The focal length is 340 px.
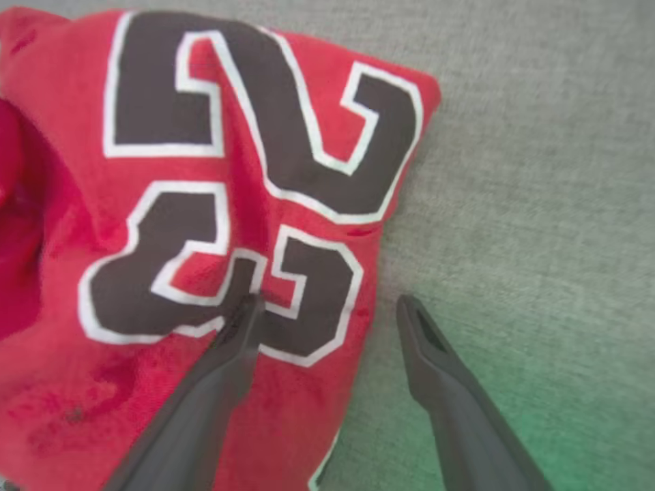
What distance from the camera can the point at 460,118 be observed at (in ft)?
0.345

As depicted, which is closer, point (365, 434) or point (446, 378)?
point (446, 378)

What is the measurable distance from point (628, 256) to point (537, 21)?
0.256 ft

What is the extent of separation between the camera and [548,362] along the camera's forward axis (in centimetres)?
8.7

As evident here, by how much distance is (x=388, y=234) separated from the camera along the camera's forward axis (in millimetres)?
105

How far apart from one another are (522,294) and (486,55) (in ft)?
0.251

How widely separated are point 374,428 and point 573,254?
0.243 ft

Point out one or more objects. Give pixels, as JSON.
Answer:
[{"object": "garment", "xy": [59, 238]}]

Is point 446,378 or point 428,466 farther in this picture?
point 428,466

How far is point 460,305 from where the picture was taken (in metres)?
0.096

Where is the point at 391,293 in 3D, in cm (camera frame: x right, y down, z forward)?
(1.9, 1.5, 10.2)

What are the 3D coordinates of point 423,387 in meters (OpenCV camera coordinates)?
(0.023, 0.034, 0.080)

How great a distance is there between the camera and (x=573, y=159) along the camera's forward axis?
0.306 ft

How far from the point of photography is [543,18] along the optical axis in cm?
10.5

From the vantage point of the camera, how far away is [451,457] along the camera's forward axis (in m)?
0.065

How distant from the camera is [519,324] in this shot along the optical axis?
91 mm

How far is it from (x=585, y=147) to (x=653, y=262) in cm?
3.5
